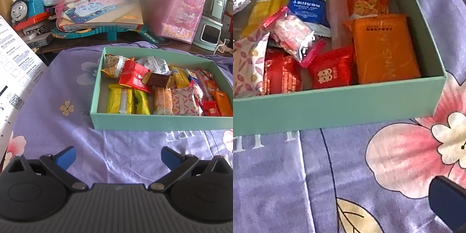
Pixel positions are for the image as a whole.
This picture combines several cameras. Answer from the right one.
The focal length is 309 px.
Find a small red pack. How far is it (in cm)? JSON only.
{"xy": [331, 72], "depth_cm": 28.2}
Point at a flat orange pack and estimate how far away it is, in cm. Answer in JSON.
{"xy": [385, 49], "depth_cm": 28.9}
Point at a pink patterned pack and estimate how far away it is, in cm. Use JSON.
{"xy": [244, 68], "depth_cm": 28.7}
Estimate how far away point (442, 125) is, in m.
0.269
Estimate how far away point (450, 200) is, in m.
0.104
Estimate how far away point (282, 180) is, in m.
0.253
